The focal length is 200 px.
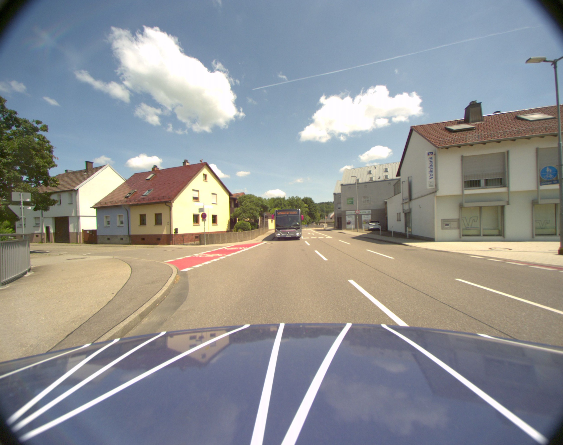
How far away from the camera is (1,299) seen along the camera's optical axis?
4.46 m

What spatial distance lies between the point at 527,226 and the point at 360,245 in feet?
30.6

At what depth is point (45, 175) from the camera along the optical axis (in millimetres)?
13267

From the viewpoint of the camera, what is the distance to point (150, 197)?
67.9ft

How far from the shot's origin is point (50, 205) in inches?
576

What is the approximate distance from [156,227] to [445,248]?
23958 millimetres

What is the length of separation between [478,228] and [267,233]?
74.4ft

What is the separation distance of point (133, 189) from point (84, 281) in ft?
73.3

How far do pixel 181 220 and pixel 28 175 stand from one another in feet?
33.0

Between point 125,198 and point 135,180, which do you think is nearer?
point 125,198

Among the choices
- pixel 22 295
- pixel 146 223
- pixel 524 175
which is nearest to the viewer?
pixel 22 295

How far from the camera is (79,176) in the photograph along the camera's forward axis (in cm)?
2805

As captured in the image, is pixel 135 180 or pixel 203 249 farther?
pixel 135 180

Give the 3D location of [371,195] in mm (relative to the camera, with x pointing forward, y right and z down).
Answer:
(34570, 15552, -5052)

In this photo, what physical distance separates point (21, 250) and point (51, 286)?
2.03 meters

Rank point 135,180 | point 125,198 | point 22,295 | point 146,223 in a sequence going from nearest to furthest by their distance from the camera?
point 22,295, point 146,223, point 125,198, point 135,180

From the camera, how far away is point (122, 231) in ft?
71.8

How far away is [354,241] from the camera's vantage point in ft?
55.3

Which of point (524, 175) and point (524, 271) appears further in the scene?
point (524, 175)

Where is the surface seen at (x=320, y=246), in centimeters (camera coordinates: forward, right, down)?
(1420, 268, 154)

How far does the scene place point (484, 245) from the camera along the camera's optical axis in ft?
37.4

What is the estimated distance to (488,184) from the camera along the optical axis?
39.4 ft

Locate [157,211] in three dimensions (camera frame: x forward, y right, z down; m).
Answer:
(20.05, -12.67, -1.36)
